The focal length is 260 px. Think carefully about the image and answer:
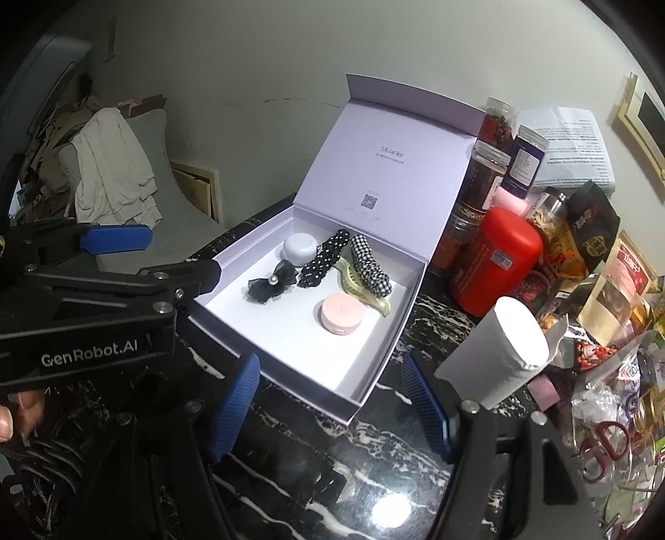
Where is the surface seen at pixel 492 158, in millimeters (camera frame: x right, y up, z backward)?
(228, 181, -273)

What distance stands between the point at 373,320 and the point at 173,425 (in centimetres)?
27.6

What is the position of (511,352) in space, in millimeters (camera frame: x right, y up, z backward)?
(143, -51, -160)

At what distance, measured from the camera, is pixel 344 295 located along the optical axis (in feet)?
1.018

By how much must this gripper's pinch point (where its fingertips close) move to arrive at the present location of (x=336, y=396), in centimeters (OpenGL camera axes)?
(0.4, -5.3, -6.7)

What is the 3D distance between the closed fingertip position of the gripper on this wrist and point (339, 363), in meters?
0.150

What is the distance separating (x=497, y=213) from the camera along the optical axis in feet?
0.928

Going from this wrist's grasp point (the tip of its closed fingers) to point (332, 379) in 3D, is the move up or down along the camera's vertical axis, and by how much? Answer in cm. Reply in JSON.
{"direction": "down", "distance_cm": 6.0}

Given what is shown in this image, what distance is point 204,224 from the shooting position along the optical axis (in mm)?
849

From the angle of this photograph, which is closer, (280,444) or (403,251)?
(280,444)

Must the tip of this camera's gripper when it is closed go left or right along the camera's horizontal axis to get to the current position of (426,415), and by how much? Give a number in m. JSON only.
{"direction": "right", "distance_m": 0.036}

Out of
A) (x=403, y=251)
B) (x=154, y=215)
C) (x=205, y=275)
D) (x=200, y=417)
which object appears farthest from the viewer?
(x=154, y=215)

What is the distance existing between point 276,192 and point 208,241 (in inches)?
11.68

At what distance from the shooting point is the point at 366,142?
1.134ft

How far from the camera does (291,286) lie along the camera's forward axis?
33.8cm

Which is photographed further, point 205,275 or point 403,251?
point 403,251

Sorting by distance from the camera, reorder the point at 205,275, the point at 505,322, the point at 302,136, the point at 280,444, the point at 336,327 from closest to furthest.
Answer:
the point at 205,275
the point at 505,322
the point at 280,444
the point at 336,327
the point at 302,136

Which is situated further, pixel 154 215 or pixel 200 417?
pixel 154 215

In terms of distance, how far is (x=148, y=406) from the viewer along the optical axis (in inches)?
7.71

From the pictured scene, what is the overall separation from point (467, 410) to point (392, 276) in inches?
12.04

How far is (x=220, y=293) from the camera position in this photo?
1.026 feet

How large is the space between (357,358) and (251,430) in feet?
0.457

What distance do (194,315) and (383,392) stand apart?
0.765ft

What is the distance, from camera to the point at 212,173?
0.800 meters

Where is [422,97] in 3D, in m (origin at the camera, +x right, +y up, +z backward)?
(0.137, 0.282, -0.284)

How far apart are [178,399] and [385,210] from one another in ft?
1.142

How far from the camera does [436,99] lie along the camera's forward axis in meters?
0.274
